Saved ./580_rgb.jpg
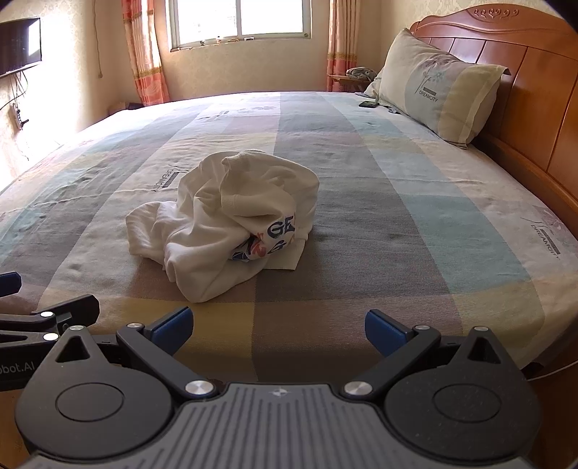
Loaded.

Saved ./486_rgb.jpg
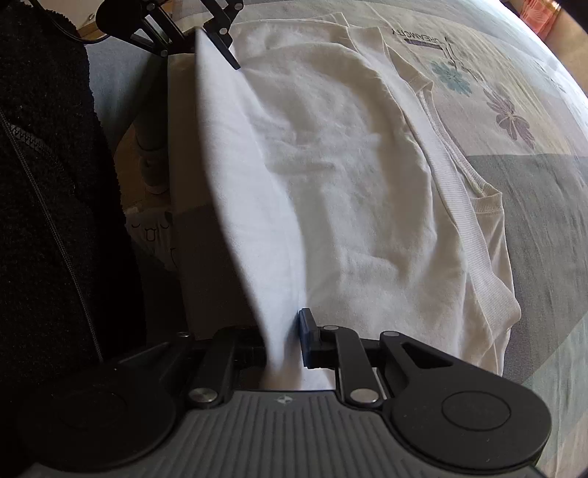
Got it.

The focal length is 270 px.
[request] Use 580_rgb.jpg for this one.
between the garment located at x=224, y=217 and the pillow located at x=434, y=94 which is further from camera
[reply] It would be the pillow.
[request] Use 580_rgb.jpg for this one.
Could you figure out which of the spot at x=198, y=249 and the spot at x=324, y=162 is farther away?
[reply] The more distant is the spot at x=324, y=162.
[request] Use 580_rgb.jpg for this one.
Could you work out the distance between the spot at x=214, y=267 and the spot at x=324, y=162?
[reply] ~389 mm
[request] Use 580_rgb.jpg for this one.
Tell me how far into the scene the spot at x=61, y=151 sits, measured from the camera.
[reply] I'd say 911 mm.
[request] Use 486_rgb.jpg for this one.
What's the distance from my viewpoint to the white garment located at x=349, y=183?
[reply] Estimated at 196 mm.
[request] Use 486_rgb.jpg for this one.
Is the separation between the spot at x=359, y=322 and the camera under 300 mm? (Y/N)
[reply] Y
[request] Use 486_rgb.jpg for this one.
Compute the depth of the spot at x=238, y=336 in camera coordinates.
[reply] It's about 92 mm away.
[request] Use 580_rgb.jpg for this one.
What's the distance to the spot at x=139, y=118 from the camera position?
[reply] Roughly 1151 mm from the viewpoint.
